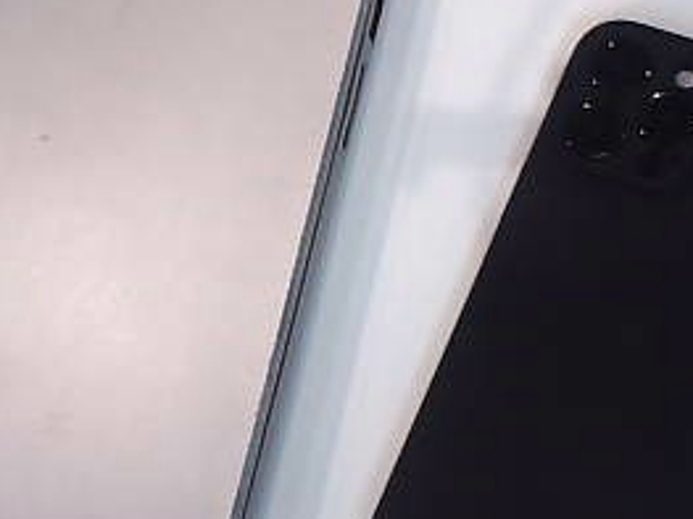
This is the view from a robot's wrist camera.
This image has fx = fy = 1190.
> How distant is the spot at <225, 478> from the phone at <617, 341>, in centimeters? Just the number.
10.3
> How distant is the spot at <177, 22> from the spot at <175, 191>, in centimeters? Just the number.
5.1
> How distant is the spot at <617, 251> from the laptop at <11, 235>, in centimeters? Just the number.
16.7
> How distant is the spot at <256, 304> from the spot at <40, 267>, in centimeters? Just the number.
6.4
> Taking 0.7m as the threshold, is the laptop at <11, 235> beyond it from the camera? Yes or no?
no
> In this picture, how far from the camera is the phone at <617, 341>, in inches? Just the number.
11.7
